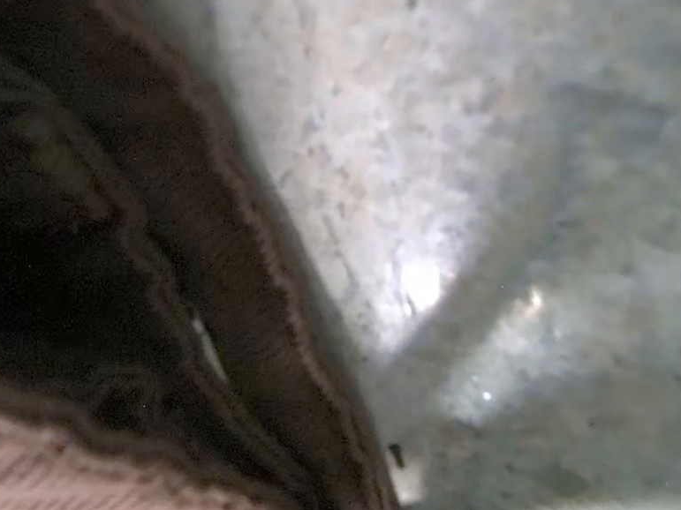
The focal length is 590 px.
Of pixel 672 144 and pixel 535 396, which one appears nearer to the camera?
pixel 672 144

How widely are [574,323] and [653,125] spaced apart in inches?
0.80

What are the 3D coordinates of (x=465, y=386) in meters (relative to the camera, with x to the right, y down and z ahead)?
(0.015, 0.014, 0.071)

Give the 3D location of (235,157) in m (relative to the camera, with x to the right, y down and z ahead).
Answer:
(-0.012, -0.011, 0.068)

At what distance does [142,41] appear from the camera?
62 mm

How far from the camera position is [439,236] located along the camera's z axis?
0.202 feet

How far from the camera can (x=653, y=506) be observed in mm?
66

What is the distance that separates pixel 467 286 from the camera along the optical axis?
6.3cm

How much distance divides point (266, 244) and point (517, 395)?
0.033m

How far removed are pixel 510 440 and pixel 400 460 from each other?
19 mm

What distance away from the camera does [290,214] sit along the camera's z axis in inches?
2.81

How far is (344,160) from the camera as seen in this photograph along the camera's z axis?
6.3 cm

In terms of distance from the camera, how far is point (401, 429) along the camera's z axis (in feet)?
0.269

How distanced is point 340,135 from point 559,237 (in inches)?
0.92

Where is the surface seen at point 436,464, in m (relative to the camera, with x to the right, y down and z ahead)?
(0.013, 0.026, 0.082)

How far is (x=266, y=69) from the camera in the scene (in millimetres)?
62

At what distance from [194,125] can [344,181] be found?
0.058 ft

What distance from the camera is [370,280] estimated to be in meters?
0.070
